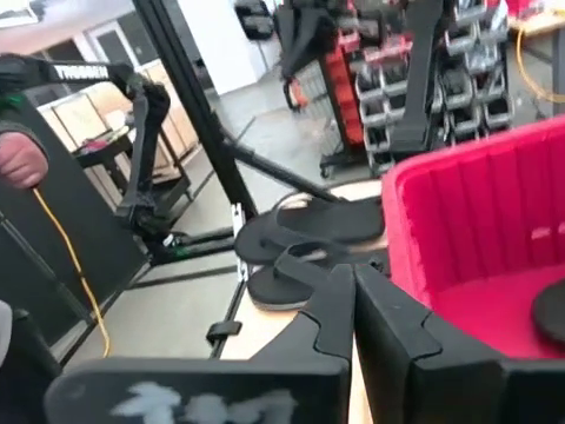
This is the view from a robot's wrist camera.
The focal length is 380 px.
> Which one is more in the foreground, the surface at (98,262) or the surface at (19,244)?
surface at (19,244)
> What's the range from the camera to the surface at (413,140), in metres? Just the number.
0.65
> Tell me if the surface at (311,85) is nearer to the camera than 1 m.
no
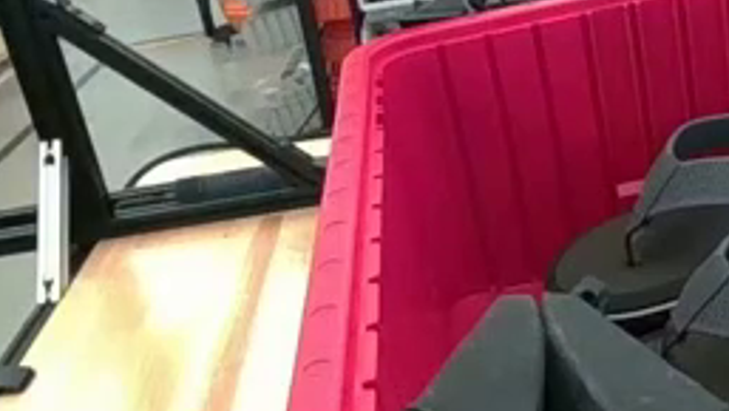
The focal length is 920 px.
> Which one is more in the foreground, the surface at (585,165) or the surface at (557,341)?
surface at (557,341)
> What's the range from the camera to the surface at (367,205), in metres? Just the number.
0.40
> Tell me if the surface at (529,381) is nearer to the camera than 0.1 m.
yes
